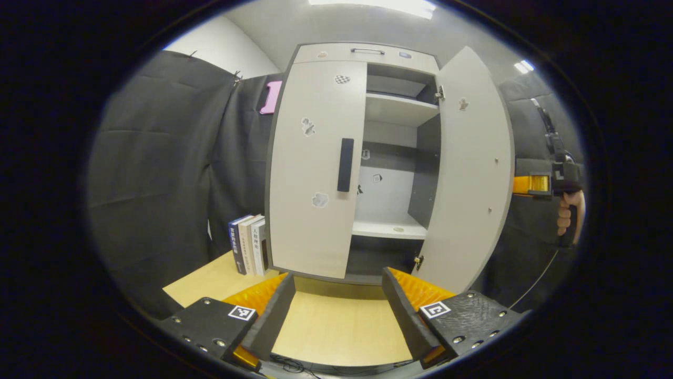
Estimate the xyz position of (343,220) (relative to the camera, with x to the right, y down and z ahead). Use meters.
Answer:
(0.024, 0.094, 0.464)

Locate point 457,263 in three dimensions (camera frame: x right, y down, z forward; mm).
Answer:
(260, 175, 254)

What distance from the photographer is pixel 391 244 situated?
0.733 meters

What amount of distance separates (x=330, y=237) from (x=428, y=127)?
0.549 meters

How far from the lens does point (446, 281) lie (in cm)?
26.9

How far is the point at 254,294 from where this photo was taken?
9.3 cm

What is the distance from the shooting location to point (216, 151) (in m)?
0.953

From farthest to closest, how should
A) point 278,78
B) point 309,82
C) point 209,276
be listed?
1. point 278,78
2. point 209,276
3. point 309,82

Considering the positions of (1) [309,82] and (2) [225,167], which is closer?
(1) [309,82]

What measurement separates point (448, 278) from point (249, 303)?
0.392 m

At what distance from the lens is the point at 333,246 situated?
480mm

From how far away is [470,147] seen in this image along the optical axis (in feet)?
0.851

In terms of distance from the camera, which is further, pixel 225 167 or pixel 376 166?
pixel 225 167

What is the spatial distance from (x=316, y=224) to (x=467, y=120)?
502 millimetres

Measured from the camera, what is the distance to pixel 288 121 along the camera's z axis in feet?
1.448

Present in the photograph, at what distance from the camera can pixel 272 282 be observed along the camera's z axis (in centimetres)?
11.7

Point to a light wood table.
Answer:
(336,327)

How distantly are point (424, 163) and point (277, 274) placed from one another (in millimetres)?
806
